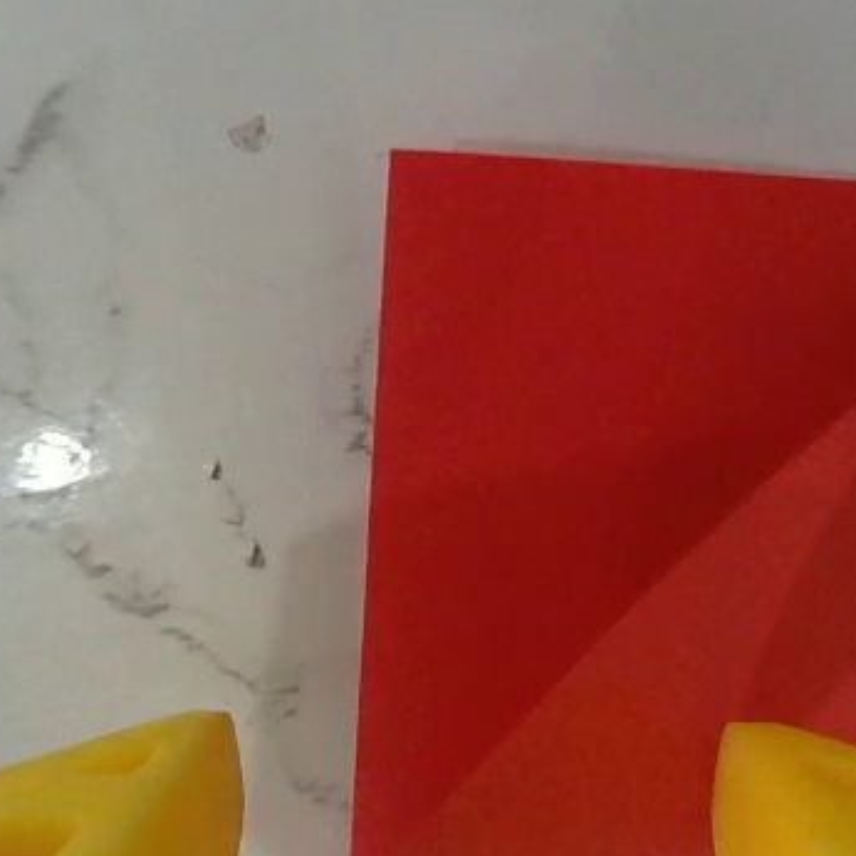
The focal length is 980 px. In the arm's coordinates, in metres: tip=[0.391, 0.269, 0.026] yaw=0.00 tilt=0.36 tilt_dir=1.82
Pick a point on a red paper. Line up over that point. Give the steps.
Red paper: at (738, 446)
Spot straight below the gripper: (490, 735)
Gap right in the image ≈ 0.025 m
Gap up in the image ≈ 0.031 m
Image right, in the arm's axes = (cos(yaw), sin(yaw)) = (cos(0.00), sin(0.00)) = (1.000, 0.000)
Image up, in the arm's axes = (-sin(yaw), cos(yaw)) = (0.000, 1.000)
Move = gap right × image right + gap up × image up = 0.025 × (1.000, 0.000) + 0.031 × (0.000, 1.000) = (0.025, 0.031) m
Goal = tip + move = (0.391, 0.269) + (0.025, 0.031) = (0.416, 0.300) m
Length of the move = √(0.025² + 0.031²) = 0.040 m
Lined up to begin with (within 0.02 m)? 0.040 ≥ 0.02, so no
